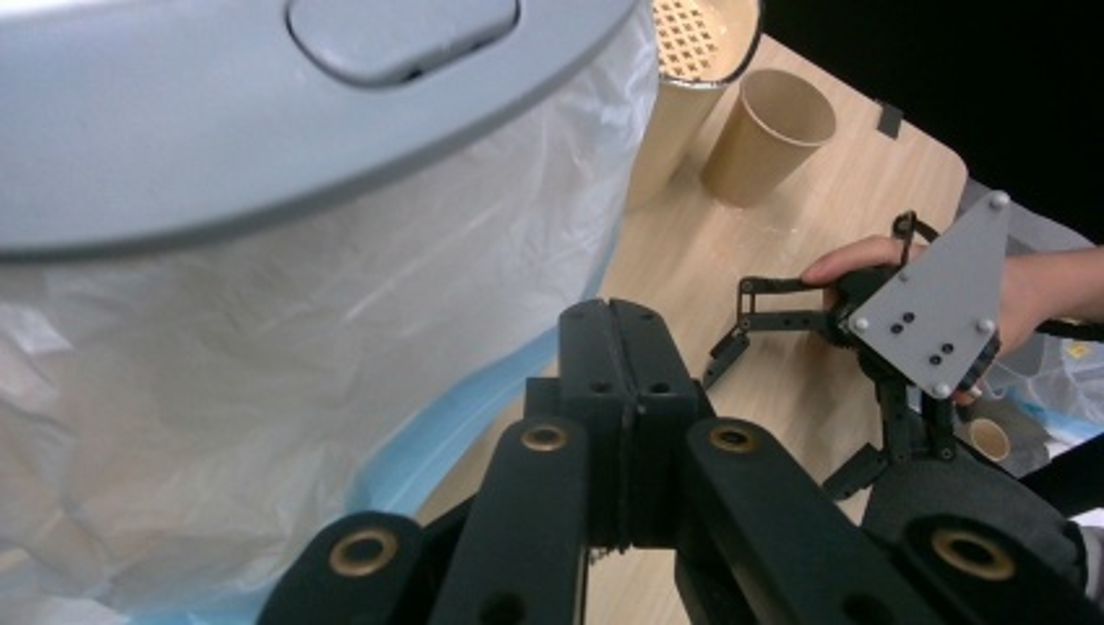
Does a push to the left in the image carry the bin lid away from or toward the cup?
away from

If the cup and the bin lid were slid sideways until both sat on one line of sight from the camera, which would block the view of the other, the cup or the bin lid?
the bin lid

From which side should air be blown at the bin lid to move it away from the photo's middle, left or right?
right

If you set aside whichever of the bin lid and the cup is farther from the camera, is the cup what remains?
no

